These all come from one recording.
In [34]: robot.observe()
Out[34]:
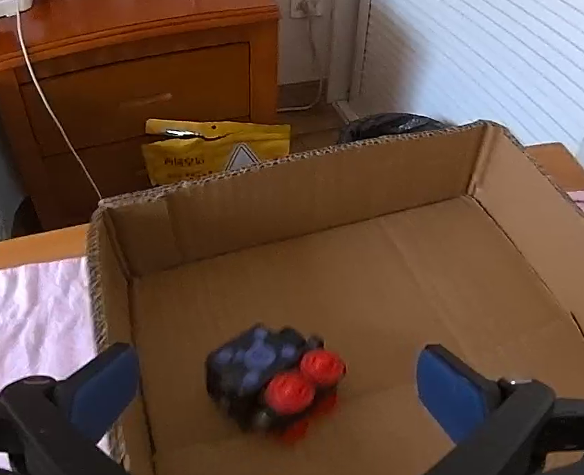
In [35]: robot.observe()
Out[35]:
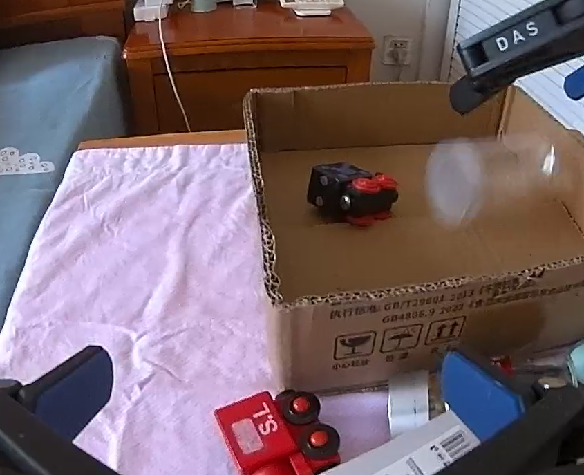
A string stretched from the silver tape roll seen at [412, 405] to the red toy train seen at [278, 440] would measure 2.5 inches.
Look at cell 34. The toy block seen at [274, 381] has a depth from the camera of 8.4 inches.
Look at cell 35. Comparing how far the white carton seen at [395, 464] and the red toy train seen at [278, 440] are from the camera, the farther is the red toy train.
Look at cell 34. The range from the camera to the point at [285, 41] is 47.8 inches.
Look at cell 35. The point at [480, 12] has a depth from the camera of 43.2 inches.
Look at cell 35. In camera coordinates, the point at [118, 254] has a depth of 13.9 inches.
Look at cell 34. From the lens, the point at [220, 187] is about 10.6 inches away.
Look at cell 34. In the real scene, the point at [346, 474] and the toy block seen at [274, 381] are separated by 2.2 inches, point to point.
